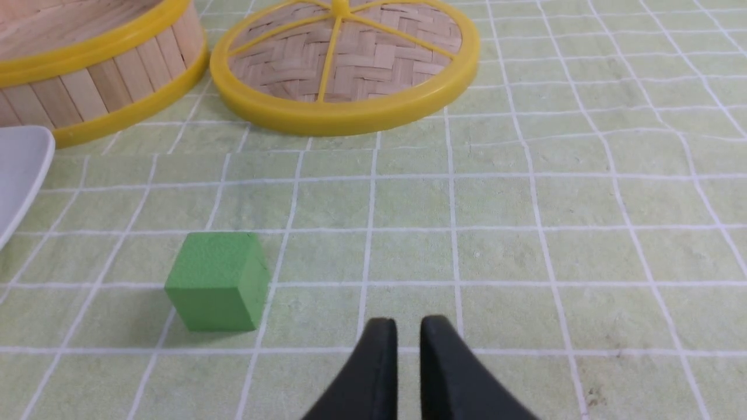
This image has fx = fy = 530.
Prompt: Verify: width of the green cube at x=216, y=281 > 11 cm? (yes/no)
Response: No

